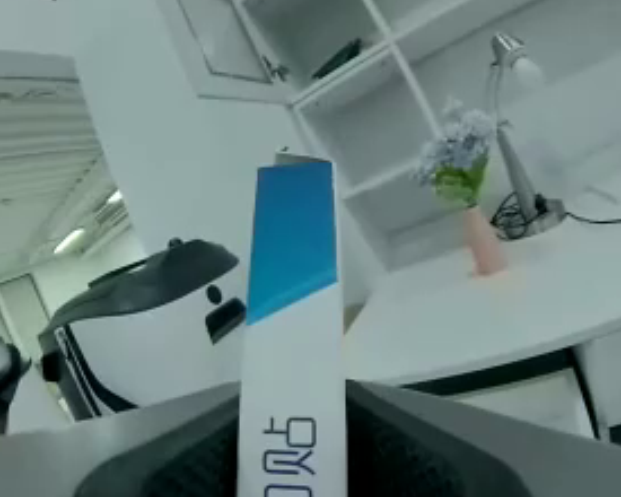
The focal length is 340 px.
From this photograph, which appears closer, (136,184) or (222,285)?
(222,285)

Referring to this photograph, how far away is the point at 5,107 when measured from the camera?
1.795 m

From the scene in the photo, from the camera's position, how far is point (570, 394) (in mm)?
386

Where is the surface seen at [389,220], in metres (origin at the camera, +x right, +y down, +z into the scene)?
(0.236, -0.083, 0.997)

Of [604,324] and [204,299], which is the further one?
[204,299]

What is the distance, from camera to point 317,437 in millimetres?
74

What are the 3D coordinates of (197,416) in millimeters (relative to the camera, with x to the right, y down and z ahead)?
(-27, 41, 77)

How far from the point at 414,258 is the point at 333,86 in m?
0.499

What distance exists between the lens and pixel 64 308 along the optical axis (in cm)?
83.4

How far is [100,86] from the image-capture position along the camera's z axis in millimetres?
1437

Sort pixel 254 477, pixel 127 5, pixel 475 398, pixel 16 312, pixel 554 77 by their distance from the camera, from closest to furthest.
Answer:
pixel 254 477, pixel 475 398, pixel 554 77, pixel 127 5, pixel 16 312

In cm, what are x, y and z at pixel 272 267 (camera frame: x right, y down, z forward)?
(-1.0, 0.5, 9.1)

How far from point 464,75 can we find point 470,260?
1.608 ft

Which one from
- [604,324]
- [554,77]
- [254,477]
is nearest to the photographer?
[254,477]

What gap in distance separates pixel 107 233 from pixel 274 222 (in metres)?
6.534

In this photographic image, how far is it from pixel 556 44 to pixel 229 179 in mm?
1122

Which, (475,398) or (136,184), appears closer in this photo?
(475,398)

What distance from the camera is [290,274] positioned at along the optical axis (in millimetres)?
90

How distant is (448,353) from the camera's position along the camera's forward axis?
428mm

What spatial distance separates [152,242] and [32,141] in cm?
208.7

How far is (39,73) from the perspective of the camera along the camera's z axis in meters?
1.513

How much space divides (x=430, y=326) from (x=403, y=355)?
80mm

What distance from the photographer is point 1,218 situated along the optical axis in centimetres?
340.4
